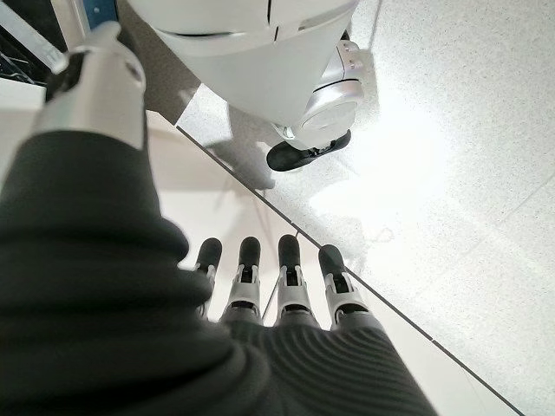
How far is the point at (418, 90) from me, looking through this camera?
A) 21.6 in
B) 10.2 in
A
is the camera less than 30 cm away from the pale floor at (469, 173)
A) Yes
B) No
B
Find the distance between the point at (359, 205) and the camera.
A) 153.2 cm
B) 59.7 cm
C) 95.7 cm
B
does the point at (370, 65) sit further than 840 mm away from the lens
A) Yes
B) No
B
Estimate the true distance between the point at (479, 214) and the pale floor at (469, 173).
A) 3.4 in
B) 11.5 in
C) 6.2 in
A
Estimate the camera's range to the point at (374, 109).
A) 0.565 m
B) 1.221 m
A
